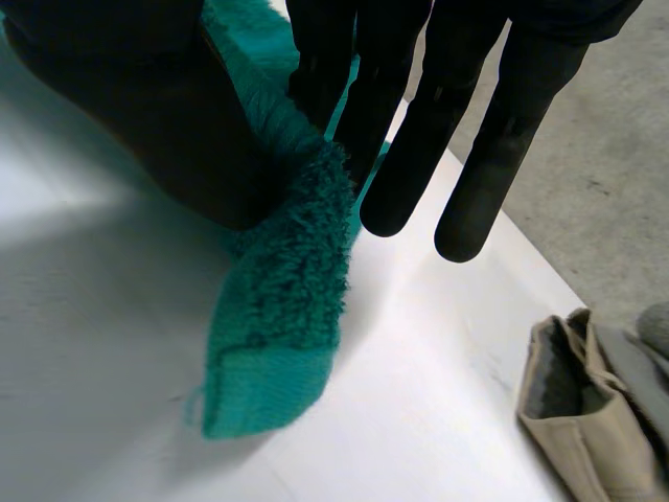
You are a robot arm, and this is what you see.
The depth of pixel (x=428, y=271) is two hundred seventy-seven millimetres.
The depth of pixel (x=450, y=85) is one hundred twenty millimetres.
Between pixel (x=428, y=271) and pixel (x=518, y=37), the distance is one hundred ninety millimetres.
